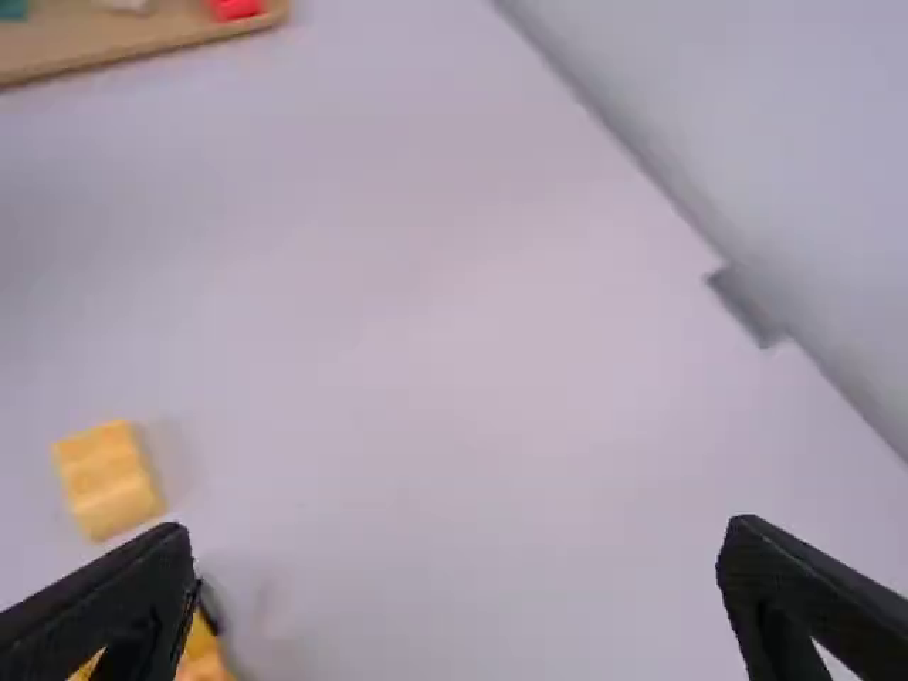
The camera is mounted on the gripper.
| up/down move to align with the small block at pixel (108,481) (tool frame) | Down 89 mm. |
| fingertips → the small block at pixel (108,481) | 219 mm. |
